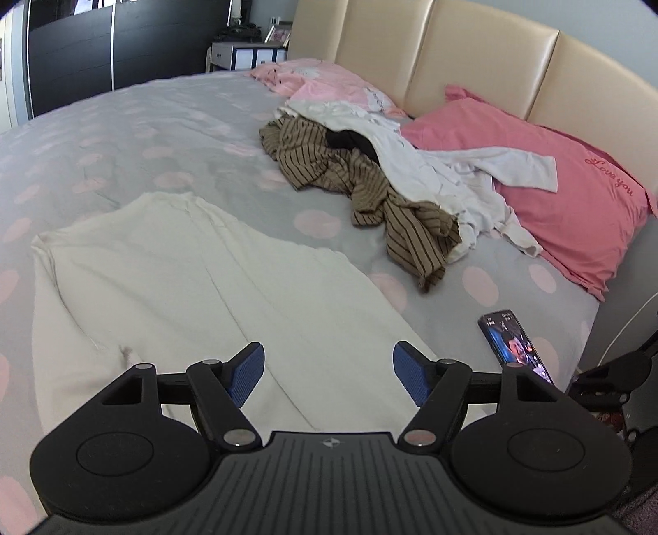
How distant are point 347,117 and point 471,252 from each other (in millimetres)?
333

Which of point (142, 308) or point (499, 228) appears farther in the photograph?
point (499, 228)

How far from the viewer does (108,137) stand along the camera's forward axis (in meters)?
0.59

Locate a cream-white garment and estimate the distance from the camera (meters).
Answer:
(172, 280), 0.326 meters

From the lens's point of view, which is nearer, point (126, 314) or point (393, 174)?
point (126, 314)

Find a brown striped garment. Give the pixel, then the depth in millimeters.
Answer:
[362, 181], 502 millimeters

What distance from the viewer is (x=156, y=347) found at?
10.41 inches

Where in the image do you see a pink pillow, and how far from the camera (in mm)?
[572, 212], 491 mm

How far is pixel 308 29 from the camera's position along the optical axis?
3.968ft

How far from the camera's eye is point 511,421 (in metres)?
0.06

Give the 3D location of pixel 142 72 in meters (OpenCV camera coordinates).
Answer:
(-1.359, -1.461, 1.530)

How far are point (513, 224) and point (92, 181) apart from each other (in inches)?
32.82

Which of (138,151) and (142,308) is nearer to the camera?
(142,308)

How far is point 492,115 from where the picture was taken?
2.156 ft

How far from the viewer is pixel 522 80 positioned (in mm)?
635

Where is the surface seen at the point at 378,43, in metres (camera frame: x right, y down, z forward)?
(0.191, -0.936, 0.968)

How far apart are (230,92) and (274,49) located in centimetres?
78.6

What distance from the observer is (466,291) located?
0.40 m

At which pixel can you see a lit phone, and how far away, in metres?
(513, 345), 0.338 metres

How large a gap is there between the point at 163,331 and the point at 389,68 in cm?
119.0

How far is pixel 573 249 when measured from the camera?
0.49 metres
